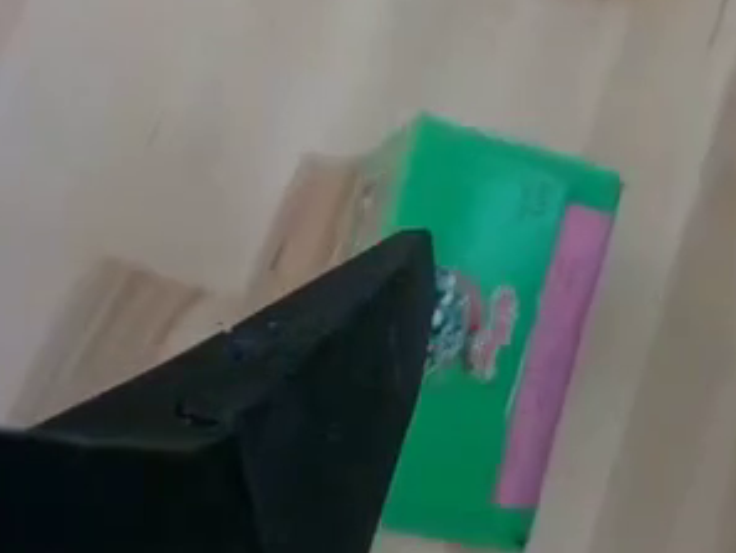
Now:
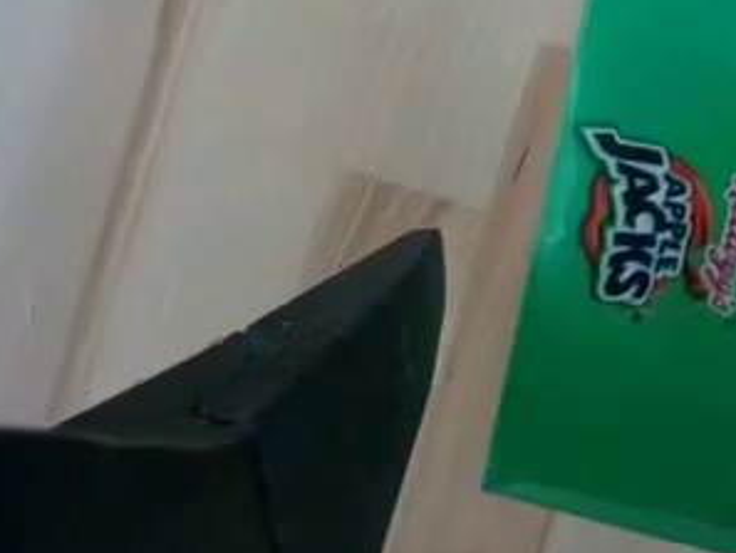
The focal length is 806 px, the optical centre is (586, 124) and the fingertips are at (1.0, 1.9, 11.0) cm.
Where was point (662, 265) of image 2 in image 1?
[446, 346]
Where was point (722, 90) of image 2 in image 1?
[493, 232]
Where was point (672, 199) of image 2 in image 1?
[455, 302]
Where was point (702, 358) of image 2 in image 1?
[468, 409]
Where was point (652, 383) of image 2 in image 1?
[434, 428]
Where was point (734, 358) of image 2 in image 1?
[489, 410]
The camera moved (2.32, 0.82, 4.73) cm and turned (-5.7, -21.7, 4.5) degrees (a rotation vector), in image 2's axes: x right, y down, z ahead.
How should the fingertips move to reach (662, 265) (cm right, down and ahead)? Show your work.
In image 1: (446, 346)
Lens distortion: small
With the camera's turn undone = (446, 346) rotated by (5.7, 21.7, -4.5) degrees = (769, 261)
Parallax in x = 769 - 662 = 107 px
Pixels from centre = 769 - 586 = 183 px
Depth = (focal length * move right - pixels from centre * move ahead) / parallax = (806 * 2.32 - 183 * 4.73) / 107 = (1869.92 - 865.59) / 107 = 1004.33 / 107 = 9.4 cm
Right of the camera = (x - centre x) * depth / focal length = (662 - 586) * 9.4 / 806 = 0.9 cm
Down from the camera = (y - centre y) * depth / focal length = (265 - 124) * 9.4 / 806 = 1.6 cm
From the fingertips = (right, down, depth) - fingertips = (0.9, 1.6, 9.4) - (1.0, 1.9, 11.0) = (-0.1, -0.3, -1.6) cm
Between the fingers? yes
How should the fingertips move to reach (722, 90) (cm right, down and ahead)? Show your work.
In image 1: (493, 232)
Lens distortion: small
With the camera's turn undone = (493, 232) rotated by (5.7, 21.7, -4.5) degrees = (809, 147)
Parallax in x = 809 - 722 = 87 px
Pixels from centre = 809 - 586 = 223 px
Depth = (focal length * move right - pixels from centre * move ahead) / parallax = (806 * 2.32 - 223 * 4.73) / 87 = (1869.92 - 1054.79) / 87 = 815.13 / 87 = 9.4 cm
Right of the camera = (x - centre x) * depth / focal length = (722 - 586) * 9.4 / 806 = 1.6 cm
Down from the camera = (y - centre y) * depth / focal length = (90 - 124) * 9.4 / 806 = -0.4 cm
From the fingertips = (right, down, depth) - fingertips = (1.6, -0.4, 9.4) - (1.0, 1.9, 11.0) = (0.6, -2.3, -1.6) cm
Between the fingers? no
